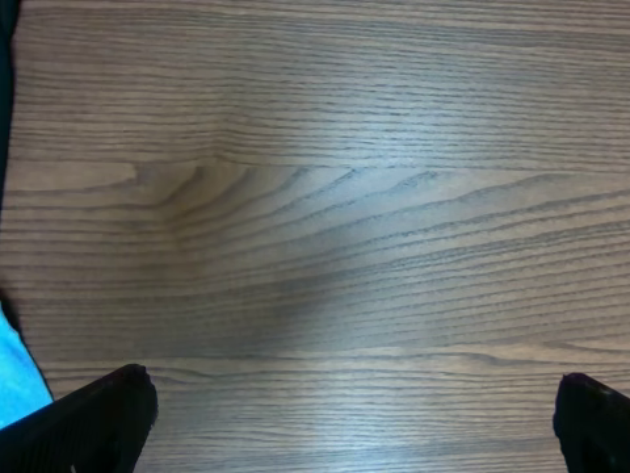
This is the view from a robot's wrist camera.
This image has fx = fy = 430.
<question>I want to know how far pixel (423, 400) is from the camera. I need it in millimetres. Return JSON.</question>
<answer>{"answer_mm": 290}</answer>
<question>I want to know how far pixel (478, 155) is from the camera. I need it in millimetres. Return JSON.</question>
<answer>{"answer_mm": 272}</answer>
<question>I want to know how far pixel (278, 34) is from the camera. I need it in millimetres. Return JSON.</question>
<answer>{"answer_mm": 260}</answer>
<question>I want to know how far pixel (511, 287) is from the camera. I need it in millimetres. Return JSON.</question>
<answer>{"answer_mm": 283}</answer>
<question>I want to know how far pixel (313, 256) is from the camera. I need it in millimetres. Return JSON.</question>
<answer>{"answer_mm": 276}</answer>
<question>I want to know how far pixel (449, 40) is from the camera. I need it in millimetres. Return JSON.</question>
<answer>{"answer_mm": 262}</answer>
